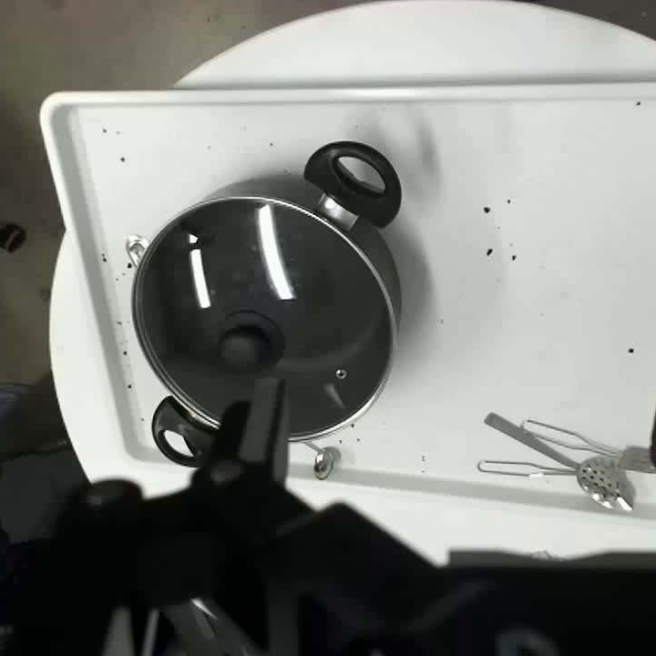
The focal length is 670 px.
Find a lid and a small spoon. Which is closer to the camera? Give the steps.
Lid: pixel (305, 310), depth: about 71.4 cm
Small spoon: pixel (323, 463), depth: about 79.8 cm
Depths: 71.4 < 79.8
Closer to the camera: lid
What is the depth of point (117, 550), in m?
0.095
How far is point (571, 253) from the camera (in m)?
0.627
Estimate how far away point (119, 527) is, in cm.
10.0
